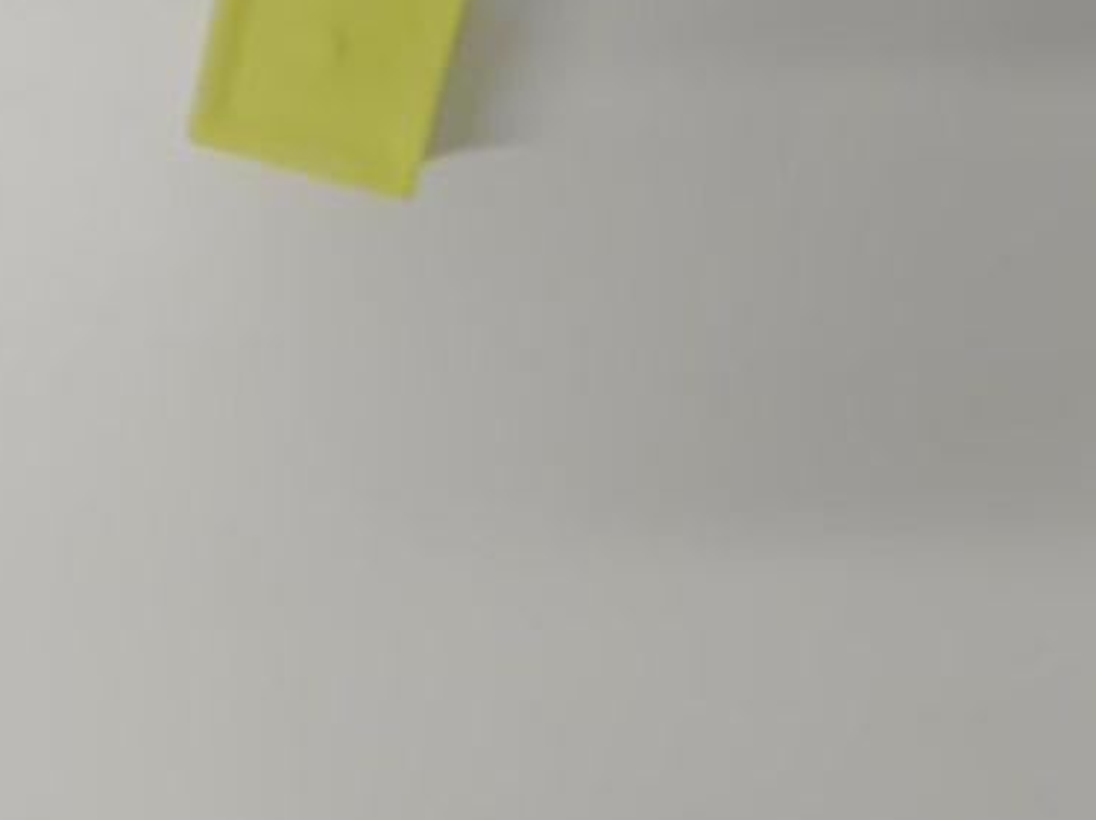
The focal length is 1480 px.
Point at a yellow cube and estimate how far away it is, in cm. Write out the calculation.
Location: (338, 13)
Edges: (215, 14), (444, 76)
Size in the image = √((444 − 215)² + (76 − 14)²) = 237 px
True size ≈ 5.2 cm
Depth = focal length × true size / size in the image = 1480 × 5.2 / 237 = 32.5 cm
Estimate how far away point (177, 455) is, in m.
0.42
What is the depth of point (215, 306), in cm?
40.3
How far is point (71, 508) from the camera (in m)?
0.42
